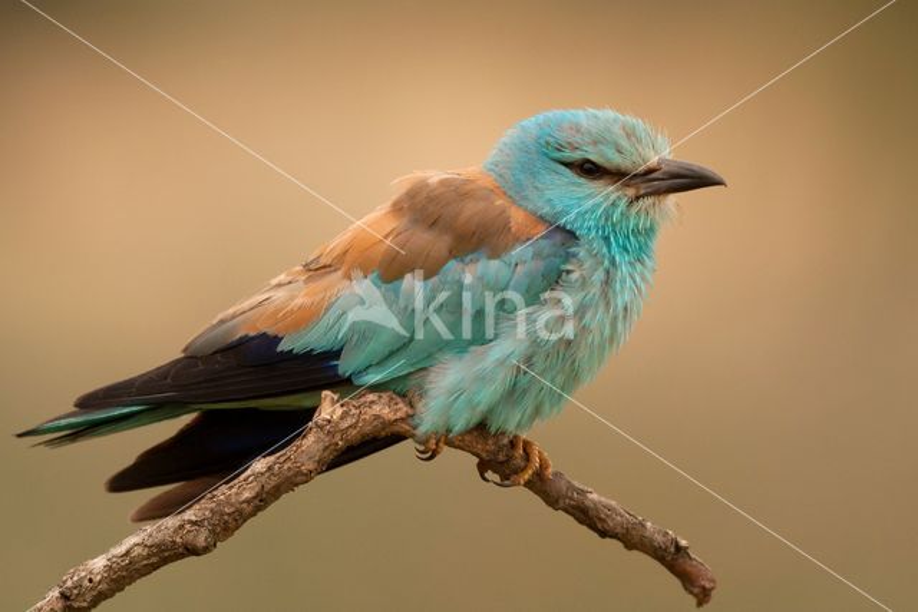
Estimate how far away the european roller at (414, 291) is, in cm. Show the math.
Endpoints: (133, 518), (690, 162)
True size ≈ 24.9 cm
Apparent size = √((690 − 133)² + (518 − 162)²) = 661 px
Focal length ≈ 14890 px
Depth = focal length × true size / apparent size = 14890 × 24.9 / 661 = 560.9 cm
